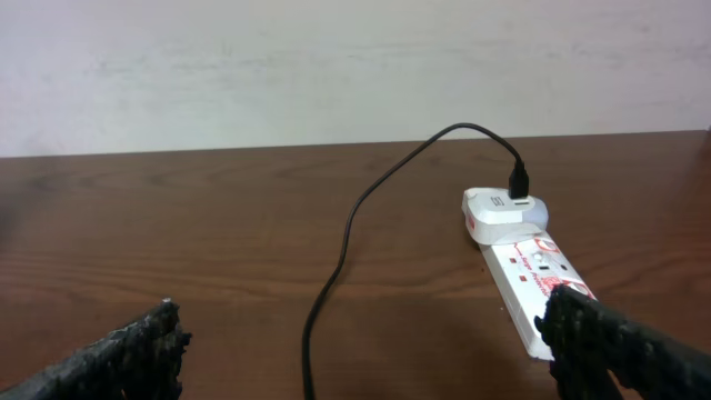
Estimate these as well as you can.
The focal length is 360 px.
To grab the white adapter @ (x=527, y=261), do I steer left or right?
Going by the photo, right.

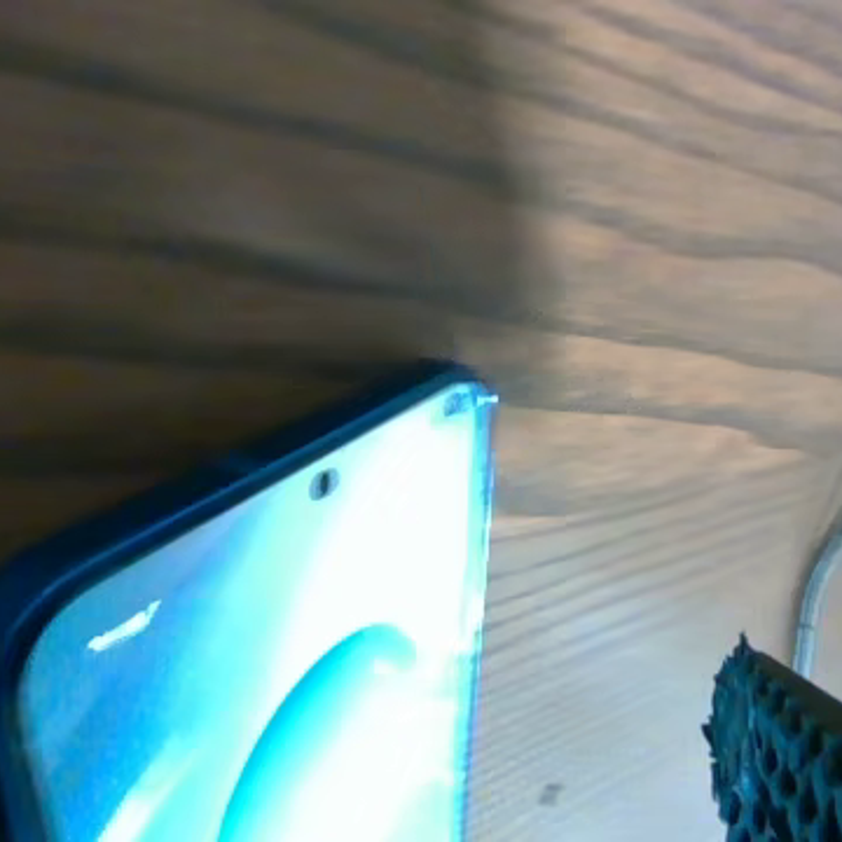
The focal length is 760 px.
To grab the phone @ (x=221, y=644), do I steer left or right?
Going by the photo, left.

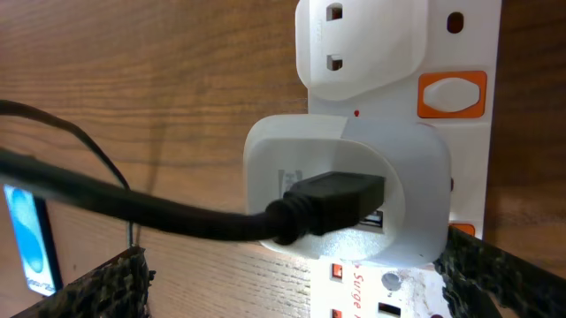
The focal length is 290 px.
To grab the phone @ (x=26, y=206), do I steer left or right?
Going by the photo, left.

